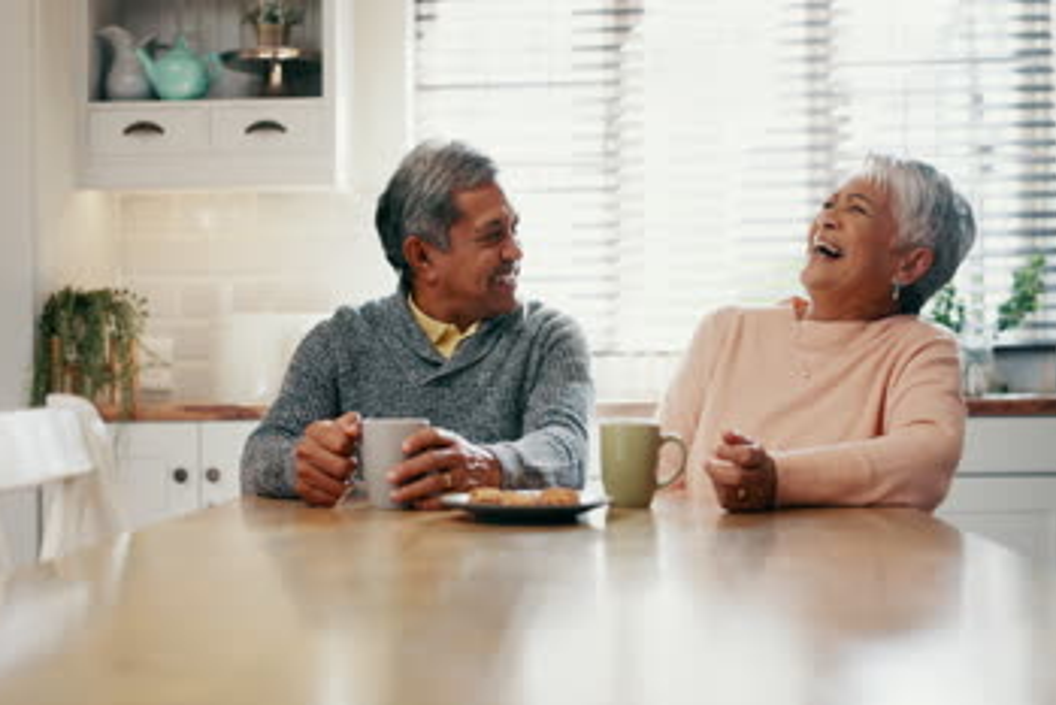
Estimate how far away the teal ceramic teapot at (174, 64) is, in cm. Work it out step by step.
Opposite edges: (139, 63), (212, 63)
Physical span ≈ 19.0 cm
Span in the image = 212 − 139 = 73 px
Focal length ≈ 1440 px
Depth = focal length × physical span ÷ span in the image = 1440 × 19.0 ÷ 73 = 374.8 cm
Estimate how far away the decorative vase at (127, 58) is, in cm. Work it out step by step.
Opposite edges: (117, 24), (125, 100)
Physical span ≈ 19.9 cm
Span in the image = √((125 − 117)² + (100 − 24)²) = 76 px
Depth = focal length × physical span ÷ span in the image = 1440 × 19.9 ÷ 76 = 377.1 cm
